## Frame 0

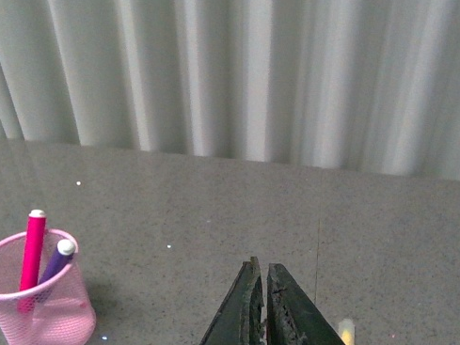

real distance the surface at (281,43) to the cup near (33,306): 20.2 in
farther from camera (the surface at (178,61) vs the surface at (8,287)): the surface at (178,61)
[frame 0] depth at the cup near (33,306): 11.9 in
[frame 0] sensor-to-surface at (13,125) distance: 31.9 in
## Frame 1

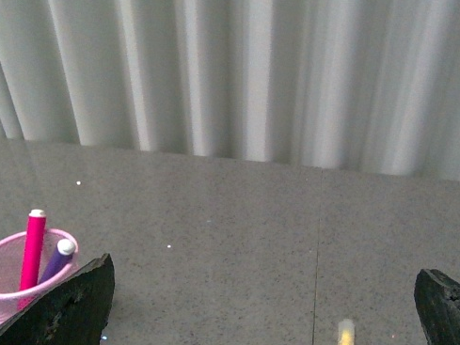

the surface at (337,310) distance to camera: 15.2 in
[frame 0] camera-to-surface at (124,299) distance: 15.9 in
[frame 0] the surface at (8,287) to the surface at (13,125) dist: 22.7 in
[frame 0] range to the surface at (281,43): 24.4 in
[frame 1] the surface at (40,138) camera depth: 31.5 in
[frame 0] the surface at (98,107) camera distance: 29.4 in
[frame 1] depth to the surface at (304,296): 16.0 in
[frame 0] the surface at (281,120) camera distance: 26.8 in
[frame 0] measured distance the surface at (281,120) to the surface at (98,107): 14.1 in
